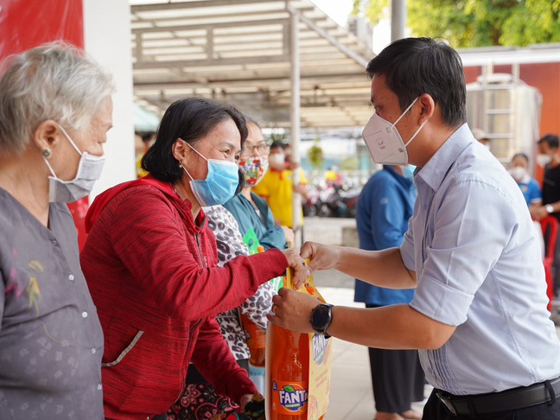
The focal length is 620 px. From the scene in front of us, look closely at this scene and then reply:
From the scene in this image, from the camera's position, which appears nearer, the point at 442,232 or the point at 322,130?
the point at 442,232

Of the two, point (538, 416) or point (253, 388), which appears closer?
point (538, 416)

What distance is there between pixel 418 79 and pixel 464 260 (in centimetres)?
52

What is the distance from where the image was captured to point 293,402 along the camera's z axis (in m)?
1.73

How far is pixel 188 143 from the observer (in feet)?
6.46

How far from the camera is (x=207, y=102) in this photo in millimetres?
2019

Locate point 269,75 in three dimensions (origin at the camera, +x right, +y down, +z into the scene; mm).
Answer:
(-248, -3097, 14394)

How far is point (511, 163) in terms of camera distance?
8.91 meters

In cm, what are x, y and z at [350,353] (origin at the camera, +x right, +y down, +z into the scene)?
(65, 132, 574)

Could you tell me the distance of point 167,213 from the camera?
1667 mm

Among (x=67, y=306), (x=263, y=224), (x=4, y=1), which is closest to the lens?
(x=67, y=306)

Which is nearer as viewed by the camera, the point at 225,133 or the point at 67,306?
the point at 67,306

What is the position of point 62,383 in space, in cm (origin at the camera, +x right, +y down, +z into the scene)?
(-47, 37, 134)

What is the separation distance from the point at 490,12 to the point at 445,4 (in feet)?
4.76

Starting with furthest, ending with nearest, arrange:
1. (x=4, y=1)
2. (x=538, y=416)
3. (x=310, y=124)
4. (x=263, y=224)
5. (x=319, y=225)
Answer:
(x=310, y=124), (x=319, y=225), (x=263, y=224), (x=4, y=1), (x=538, y=416)

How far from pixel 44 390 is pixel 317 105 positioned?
55.1ft

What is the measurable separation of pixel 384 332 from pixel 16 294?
89 centimetres

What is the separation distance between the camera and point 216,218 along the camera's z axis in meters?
2.50

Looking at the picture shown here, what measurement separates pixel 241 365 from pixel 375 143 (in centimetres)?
121

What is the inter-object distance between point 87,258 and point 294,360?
65 centimetres

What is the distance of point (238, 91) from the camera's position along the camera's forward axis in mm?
16764

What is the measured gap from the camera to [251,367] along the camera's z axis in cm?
271

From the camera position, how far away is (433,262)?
1.57m
